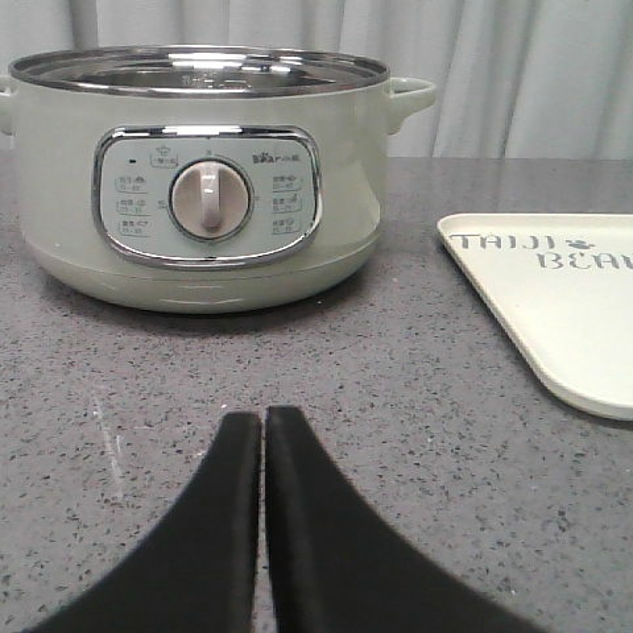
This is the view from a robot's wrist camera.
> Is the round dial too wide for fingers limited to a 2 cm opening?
Yes
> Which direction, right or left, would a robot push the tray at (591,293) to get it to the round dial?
left
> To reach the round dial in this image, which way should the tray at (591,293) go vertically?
up
